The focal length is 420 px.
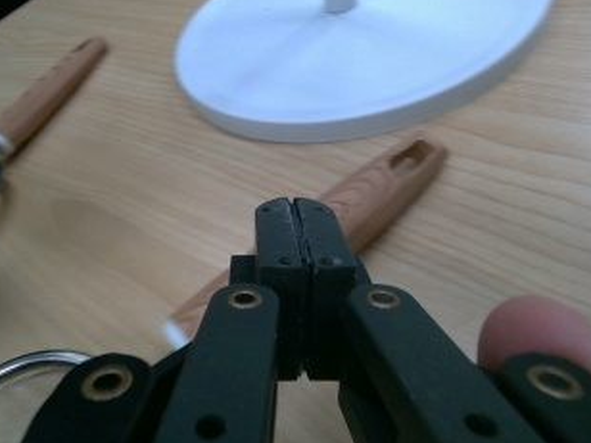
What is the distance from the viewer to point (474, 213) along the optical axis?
0.505 ft

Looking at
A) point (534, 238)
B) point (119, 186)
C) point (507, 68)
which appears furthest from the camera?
point (119, 186)

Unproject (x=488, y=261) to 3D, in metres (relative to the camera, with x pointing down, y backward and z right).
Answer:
(0.013, -0.142, 0.063)

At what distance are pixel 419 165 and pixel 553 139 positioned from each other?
0.053 meters

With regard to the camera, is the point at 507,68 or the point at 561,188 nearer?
the point at 561,188

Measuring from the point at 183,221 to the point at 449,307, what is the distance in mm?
114

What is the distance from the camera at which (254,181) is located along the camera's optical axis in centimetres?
18.9

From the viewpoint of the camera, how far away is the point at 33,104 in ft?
0.839

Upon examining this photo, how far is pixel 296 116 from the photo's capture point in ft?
0.633

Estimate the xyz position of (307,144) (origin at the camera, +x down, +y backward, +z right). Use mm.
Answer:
(-36, -195, 5)

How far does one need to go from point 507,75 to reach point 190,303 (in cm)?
17.0

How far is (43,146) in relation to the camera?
0.822ft

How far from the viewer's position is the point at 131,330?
0.157m

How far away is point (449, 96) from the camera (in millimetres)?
182

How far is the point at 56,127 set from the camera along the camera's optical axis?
0.260m

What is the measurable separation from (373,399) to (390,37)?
0.193 meters

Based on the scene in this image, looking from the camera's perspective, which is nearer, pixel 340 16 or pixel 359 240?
pixel 359 240

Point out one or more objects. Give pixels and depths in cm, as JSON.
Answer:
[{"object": "handle", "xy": [384, 194], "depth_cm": 15.0}]
